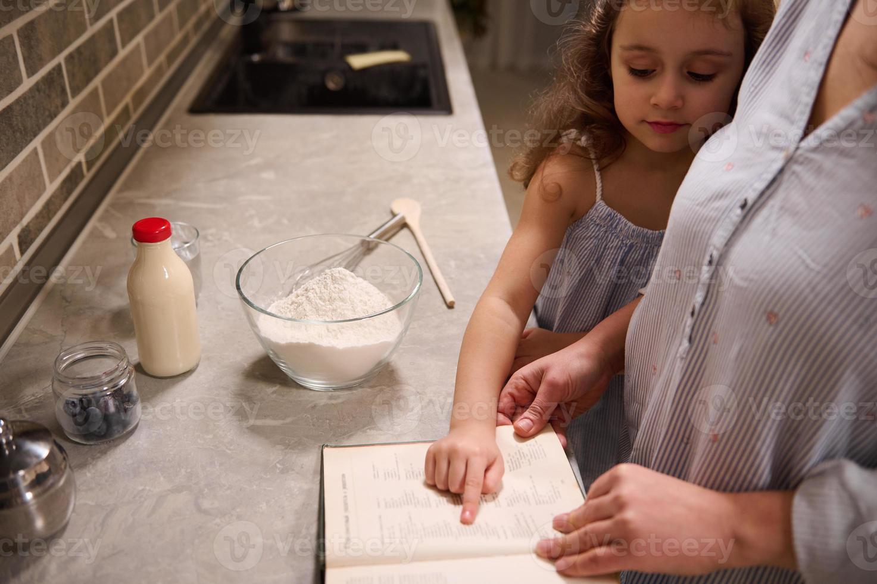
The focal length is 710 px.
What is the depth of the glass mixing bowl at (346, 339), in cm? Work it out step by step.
Edges: (236, 285), (421, 285)
Real span across the view ≈ 23.2 cm
Span in pixels = 421 - 236 = 185 px
Depth = focal length · real span / span in pixels = 710 · 23.2 / 185 = 89.0 cm
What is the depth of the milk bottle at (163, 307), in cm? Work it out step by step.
Edges: (149, 217), (173, 377)
Real span across the view ≈ 19.9 cm
Span in pixels = √((173 - 149)² + (377 - 217)²) = 162 px
Depth = focal length · real span / span in pixels = 710 · 19.9 / 162 = 87.2 cm
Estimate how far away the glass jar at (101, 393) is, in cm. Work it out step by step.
Edges: (96, 341), (96, 444)
Real span across the view ≈ 11.5 cm
Span in pixels = 444 - 341 = 103 px
Depth = focal length · real span / span in pixels = 710 · 11.5 / 103 = 79.3 cm
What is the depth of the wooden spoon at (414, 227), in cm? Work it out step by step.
Edges: (394, 200), (455, 305)
Real span across the view ≈ 21.4 cm
Span in pixels = √((455 - 394)² + (305 - 200)²) = 121 px
Depth = focal length · real span / span in pixels = 710 · 21.4 / 121 = 125.6 cm
